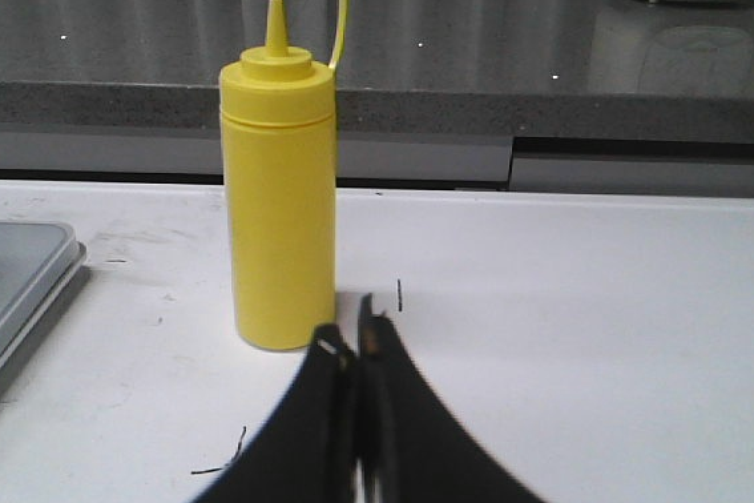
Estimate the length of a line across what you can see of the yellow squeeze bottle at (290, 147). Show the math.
Actual span ≈ 6.2 cm
Opposite edges: (221, 143), (337, 150)
Span in the image = sqrt((337 - 221)^2 + (150 - 143)^2) = 116 px
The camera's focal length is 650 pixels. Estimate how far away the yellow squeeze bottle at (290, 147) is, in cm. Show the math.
Depth = focal length * actual span / span in the image = 650 * 6.2 / 116 = 34.7 cm
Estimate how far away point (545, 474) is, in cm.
31.5
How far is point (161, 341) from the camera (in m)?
0.403
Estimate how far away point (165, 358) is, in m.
0.387
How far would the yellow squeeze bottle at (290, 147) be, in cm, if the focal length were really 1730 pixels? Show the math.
Depth = focal length * actual span / span in the image = 1730 * 6.2 / 116 = 92.5 cm
